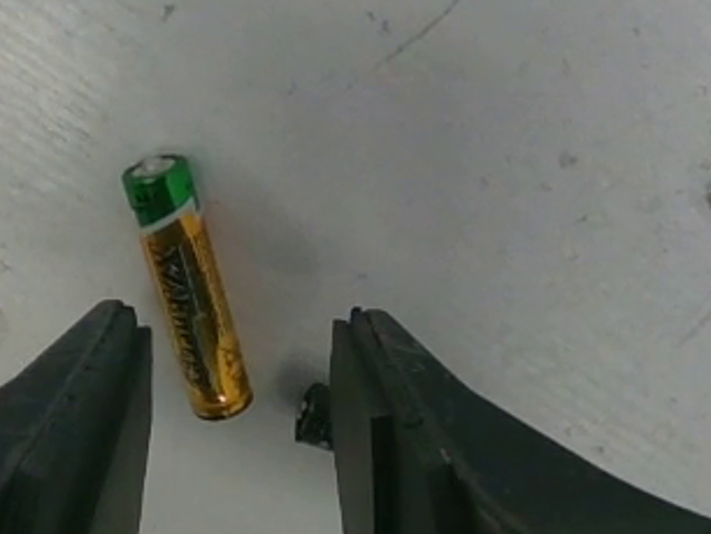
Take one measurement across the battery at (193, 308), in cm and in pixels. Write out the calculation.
Real size ≈ 4.4 cm
Edges: (151, 156), (223, 415)
Size in the image = sqrt((223 - 151)^2 + (415 - 156)^2) = 269 px
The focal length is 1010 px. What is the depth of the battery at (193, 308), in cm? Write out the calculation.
Distance = focal length * real size / size in the image = 1010 * 4.4 / 269 = 16.5 cm
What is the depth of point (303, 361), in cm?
16.8
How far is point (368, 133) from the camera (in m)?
0.154
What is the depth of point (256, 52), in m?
0.150
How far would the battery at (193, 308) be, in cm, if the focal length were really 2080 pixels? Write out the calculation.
Distance = focal length * real size / size in the image = 2080 * 4.4 / 269 = 34.0 cm
